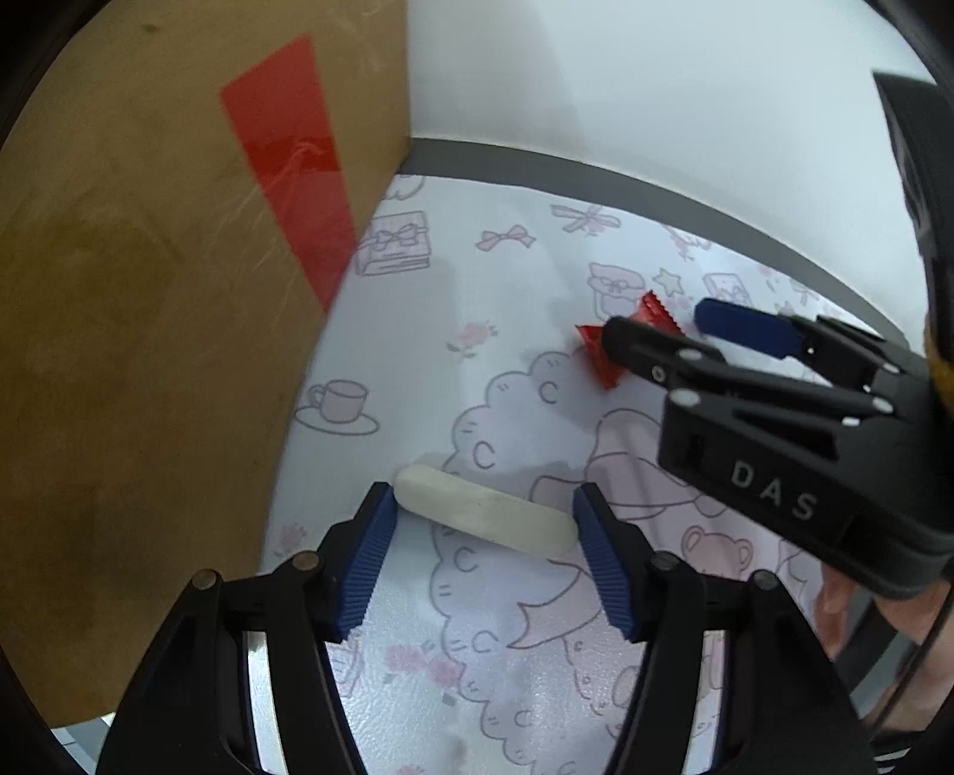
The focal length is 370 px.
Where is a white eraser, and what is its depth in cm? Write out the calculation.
Pixel: (475, 510)
Edge pixels: (477, 536), (493, 490)
Size in the image = √((493 - 477)² + (536 - 490)²) = 49 px
Real size ≈ 1.6 cm
Depth = focal length · real size / size in the image = 370 · 1.6 / 49 = 12.1 cm
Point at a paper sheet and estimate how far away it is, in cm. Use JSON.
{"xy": [485, 657], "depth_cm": 10.8}
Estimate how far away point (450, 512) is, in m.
0.114
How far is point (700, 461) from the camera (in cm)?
7.0
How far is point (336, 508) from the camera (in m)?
0.123
